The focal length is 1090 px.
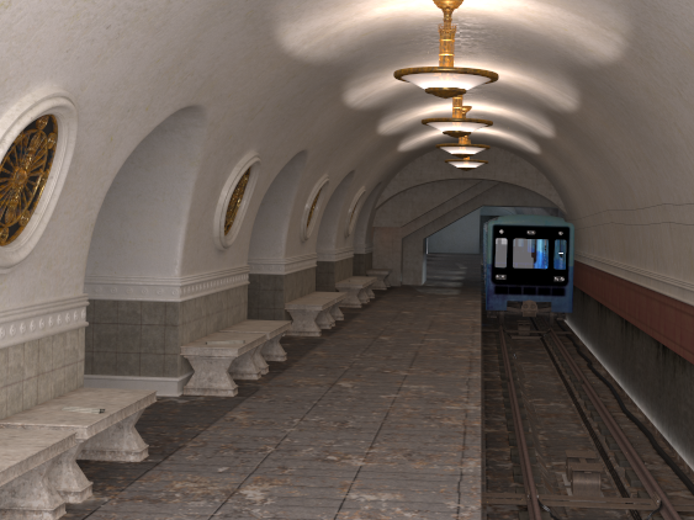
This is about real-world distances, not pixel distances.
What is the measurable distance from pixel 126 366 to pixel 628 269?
376 inches

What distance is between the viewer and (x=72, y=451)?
723 cm

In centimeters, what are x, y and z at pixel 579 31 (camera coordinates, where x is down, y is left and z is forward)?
(-220, -224, 1034)

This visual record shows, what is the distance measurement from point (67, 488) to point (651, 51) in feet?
19.3

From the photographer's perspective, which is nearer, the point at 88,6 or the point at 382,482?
the point at 88,6

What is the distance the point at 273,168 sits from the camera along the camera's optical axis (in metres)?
14.5

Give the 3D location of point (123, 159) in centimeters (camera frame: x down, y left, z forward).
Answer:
(-81, 178, 886)

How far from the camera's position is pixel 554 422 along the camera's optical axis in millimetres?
16630

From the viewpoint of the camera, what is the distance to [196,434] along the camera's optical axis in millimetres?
9489

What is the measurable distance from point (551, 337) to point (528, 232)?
268cm

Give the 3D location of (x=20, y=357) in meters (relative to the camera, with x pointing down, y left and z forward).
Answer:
(0.66, 2.20, 7.58)

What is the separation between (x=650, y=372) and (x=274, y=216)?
627 centimetres

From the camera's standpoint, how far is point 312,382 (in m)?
12.6

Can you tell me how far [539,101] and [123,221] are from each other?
7.63 m

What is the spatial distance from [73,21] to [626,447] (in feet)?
30.6

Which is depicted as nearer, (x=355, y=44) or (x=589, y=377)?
(x=355, y=44)

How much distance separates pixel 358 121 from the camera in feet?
56.9

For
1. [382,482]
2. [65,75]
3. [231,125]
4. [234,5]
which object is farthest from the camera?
[231,125]

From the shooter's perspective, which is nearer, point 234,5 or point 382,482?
point 382,482

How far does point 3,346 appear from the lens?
726cm

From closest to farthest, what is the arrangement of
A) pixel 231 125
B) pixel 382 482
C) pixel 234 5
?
pixel 382 482, pixel 234 5, pixel 231 125

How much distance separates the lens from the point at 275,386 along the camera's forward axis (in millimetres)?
12240

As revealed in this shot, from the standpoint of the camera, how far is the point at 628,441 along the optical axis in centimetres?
1345
